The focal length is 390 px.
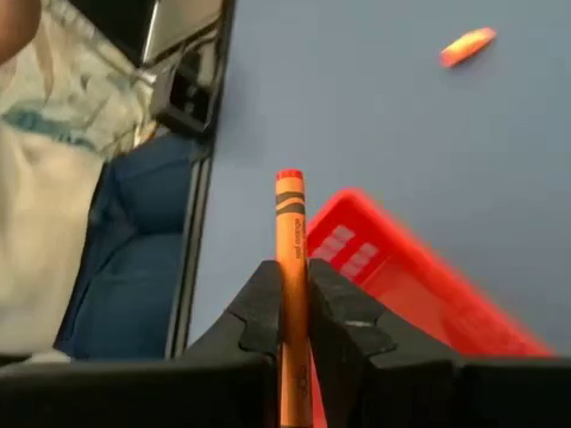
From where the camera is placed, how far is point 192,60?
343 mm

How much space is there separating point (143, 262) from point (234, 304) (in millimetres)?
488

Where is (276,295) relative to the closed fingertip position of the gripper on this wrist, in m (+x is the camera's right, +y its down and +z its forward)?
(-0.005, -0.001, -0.030)

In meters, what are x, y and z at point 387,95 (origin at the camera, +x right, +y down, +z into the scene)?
(0.064, -0.075, 0.248)

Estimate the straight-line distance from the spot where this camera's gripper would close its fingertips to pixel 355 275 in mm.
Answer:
109

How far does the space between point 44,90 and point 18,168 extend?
145.5 cm

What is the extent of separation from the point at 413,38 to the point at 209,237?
20.0cm

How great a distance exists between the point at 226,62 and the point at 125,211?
1.077 feet

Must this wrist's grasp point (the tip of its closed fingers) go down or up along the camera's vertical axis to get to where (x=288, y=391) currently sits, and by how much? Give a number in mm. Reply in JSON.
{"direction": "down", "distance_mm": 25}

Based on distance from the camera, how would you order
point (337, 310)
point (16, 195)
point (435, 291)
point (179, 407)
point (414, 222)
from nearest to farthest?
point (179, 407) → point (337, 310) → point (435, 291) → point (414, 222) → point (16, 195)

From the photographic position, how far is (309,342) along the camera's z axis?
98 mm

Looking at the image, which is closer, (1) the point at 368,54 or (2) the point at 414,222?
(2) the point at 414,222

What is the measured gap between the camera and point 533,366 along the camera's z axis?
0.04 meters

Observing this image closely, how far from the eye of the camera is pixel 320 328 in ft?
0.28

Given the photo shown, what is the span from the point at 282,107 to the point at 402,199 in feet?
0.42

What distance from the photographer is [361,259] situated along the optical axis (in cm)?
20.7

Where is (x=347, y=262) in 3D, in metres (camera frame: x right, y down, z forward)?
(0.032, 0.025, 0.204)

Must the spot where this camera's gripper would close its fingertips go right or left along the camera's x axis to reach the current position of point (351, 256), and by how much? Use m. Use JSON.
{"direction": "right", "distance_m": 0.031}

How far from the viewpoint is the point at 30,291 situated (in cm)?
51.3

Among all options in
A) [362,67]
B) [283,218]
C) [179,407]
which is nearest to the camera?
[179,407]

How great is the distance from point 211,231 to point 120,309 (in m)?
0.28

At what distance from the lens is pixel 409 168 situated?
8.84 inches

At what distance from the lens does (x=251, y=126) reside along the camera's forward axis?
317mm

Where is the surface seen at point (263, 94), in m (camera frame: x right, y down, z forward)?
(-0.019, -0.099, 0.320)

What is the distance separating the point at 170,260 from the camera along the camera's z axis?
51.0 centimetres

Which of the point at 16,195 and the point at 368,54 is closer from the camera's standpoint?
the point at 368,54

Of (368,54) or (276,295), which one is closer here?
(276,295)
